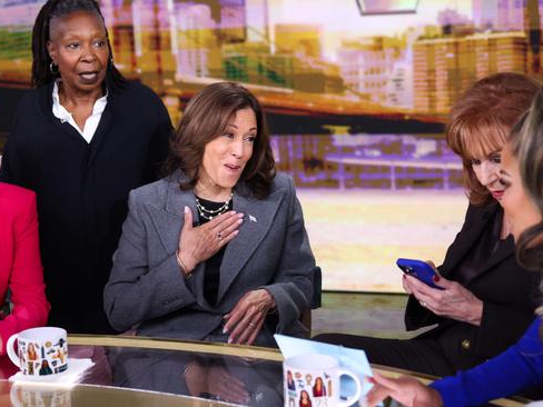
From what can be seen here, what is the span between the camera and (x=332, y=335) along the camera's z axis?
88.3 inches

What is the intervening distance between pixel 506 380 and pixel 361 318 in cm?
350

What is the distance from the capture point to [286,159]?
5.63 m

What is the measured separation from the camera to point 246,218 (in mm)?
2518

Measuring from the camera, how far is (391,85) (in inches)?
215

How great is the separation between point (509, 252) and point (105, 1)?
13.5 feet

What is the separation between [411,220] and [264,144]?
3.07 meters

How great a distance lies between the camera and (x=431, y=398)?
4.97 ft

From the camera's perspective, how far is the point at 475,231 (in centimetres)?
226

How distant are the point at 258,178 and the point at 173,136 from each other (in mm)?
331

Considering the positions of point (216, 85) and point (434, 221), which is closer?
point (216, 85)

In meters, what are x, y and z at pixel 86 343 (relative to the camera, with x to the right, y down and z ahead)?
(-0.40, 0.30, 1.94)

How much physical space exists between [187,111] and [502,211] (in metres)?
0.90

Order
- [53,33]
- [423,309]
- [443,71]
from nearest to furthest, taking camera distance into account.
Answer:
[423,309]
[53,33]
[443,71]

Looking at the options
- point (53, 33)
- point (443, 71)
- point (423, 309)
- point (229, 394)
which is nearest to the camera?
point (229, 394)

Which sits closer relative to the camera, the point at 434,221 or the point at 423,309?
the point at 423,309

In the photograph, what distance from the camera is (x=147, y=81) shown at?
18.6 ft

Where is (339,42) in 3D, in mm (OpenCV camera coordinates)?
(418, -981, 5465)

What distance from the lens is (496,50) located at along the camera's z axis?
5.24m

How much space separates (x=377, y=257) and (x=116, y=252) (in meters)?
3.21

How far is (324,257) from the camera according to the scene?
5602 mm

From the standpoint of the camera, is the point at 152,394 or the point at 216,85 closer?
the point at 152,394

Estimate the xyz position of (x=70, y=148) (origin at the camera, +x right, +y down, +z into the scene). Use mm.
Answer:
(-630, -173, 2817)
